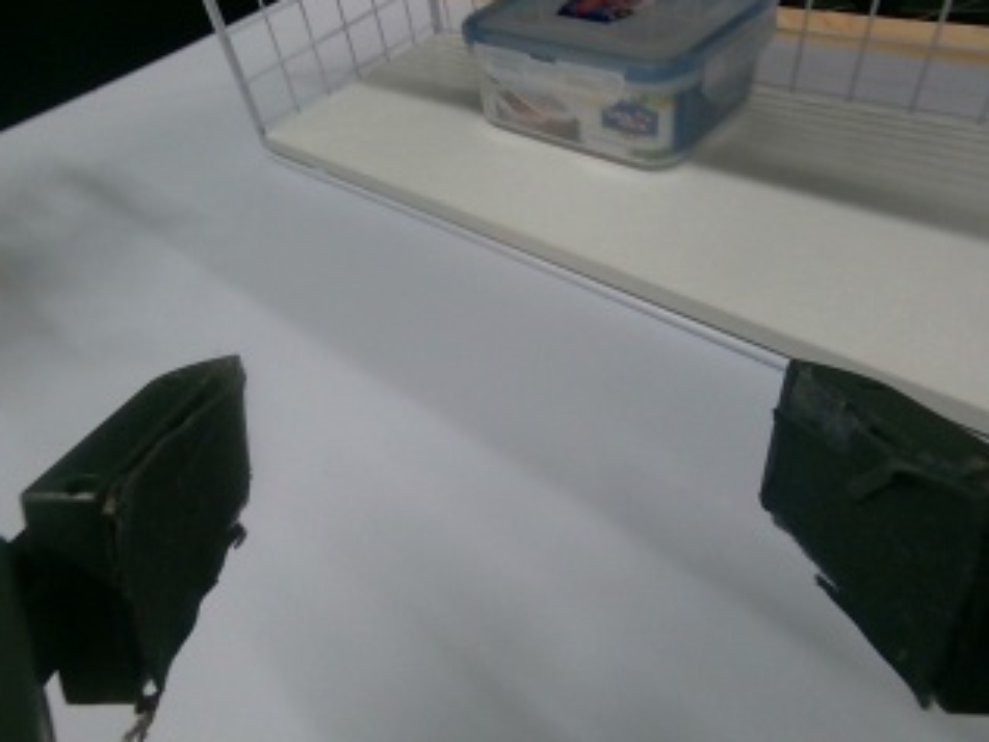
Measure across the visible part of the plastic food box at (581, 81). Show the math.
Physical size: about 12.1 cm
Opposite edges: (482, 81), (750, 81)
Apparent size = 750 - 482 = 268 px
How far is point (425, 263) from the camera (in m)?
0.30
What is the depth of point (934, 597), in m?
0.07
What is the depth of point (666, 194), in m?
0.28
